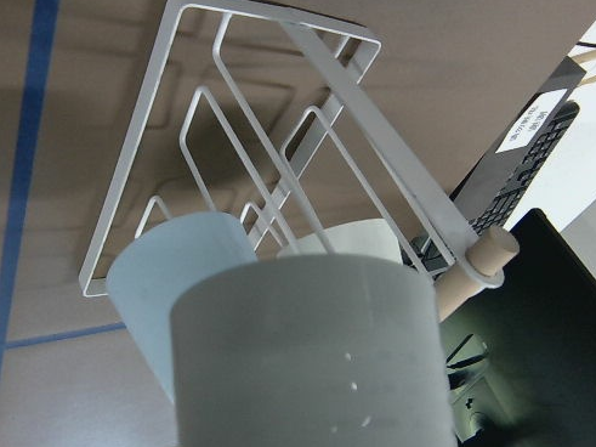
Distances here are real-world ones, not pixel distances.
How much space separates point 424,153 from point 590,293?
0.237 m

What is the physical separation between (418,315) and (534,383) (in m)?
0.595

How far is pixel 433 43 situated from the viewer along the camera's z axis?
1.236 feet

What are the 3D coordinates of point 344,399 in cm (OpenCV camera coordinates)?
(0.9, 3.3, 10.6)

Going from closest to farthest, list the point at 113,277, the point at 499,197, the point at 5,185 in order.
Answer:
the point at 113,277, the point at 5,185, the point at 499,197

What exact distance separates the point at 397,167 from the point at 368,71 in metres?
0.151

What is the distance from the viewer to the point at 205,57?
29.5 centimetres

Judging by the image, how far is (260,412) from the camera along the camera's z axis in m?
0.108

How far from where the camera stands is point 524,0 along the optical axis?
15.25 inches

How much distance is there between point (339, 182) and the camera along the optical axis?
0.455m

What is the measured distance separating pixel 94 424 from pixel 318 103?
0.445 meters

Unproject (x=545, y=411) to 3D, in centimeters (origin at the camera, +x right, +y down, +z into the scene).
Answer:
(27.5, 20.9, 63.7)

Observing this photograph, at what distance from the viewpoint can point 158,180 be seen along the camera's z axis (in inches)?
13.83

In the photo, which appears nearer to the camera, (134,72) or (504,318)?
(134,72)

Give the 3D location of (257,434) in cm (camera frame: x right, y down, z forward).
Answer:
(-0.8, 4.0, 10.7)

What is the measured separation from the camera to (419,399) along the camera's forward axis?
0.380ft

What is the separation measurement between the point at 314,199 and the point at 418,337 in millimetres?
339

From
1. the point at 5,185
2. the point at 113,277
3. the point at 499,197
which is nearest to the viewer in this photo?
the point at 113,277

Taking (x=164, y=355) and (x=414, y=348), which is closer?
(x=414, y=348)

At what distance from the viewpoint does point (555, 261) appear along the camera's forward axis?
23.40 inches

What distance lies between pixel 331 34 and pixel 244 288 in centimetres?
23.9

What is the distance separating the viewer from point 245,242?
27.3 cm

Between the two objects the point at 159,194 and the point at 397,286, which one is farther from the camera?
the point at 159,194
